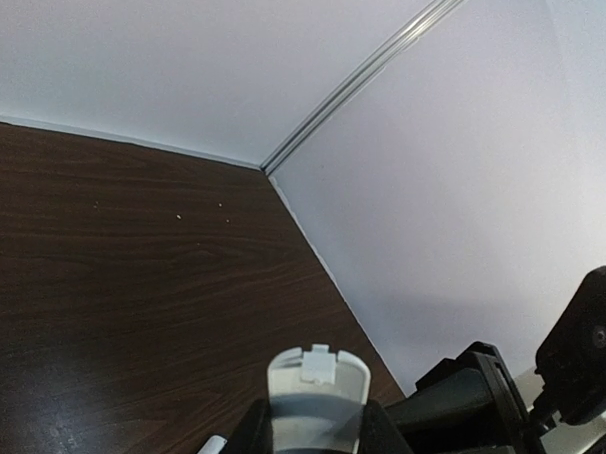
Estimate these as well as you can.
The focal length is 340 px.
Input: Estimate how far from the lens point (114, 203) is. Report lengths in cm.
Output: 42.0 centimeters
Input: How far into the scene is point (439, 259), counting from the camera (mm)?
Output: 659 millimeters
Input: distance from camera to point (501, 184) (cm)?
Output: 59.4 centimeters
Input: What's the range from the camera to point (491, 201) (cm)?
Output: 60.5 centimeters
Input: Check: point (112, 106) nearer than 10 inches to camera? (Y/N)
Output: N
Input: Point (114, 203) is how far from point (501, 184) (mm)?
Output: 685 millimeters
